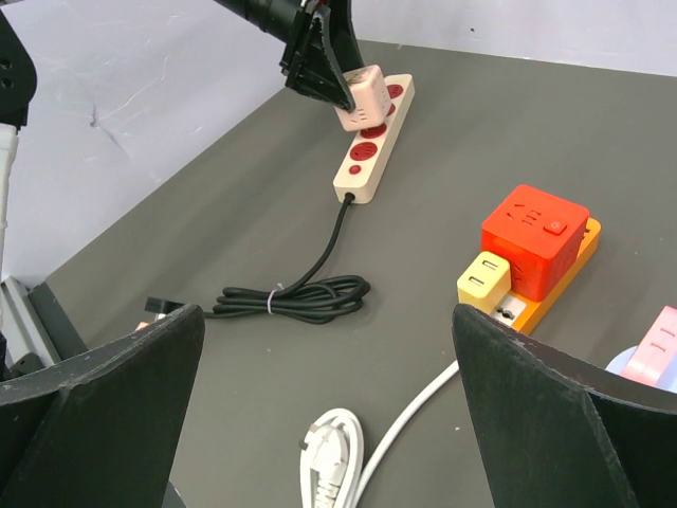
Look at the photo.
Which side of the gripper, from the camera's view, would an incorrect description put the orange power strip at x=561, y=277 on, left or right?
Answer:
left
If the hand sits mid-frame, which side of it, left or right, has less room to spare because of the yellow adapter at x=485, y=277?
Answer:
right
